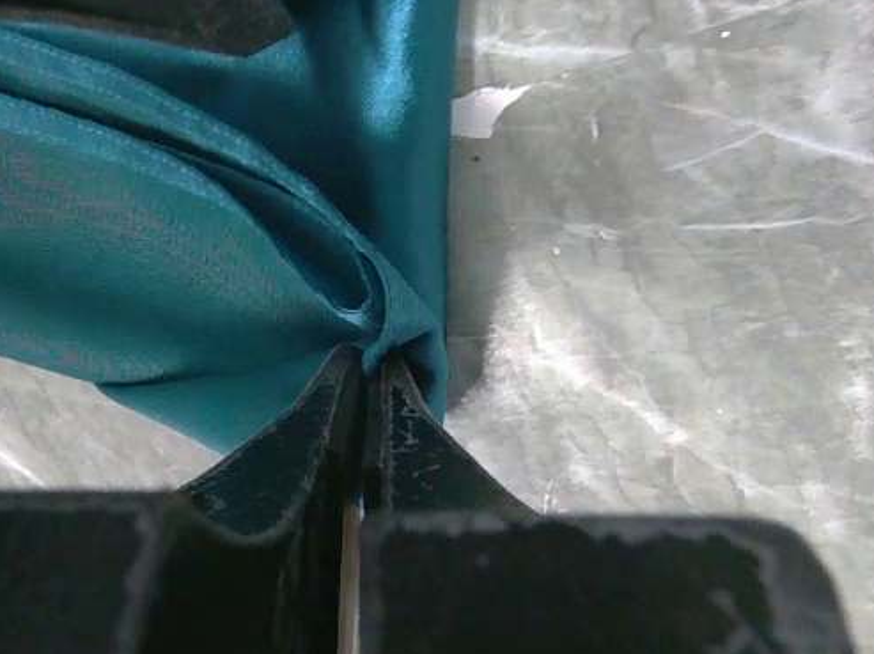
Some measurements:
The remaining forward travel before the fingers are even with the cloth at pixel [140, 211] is 2 inches.
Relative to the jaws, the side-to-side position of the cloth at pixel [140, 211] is 2 inches left.
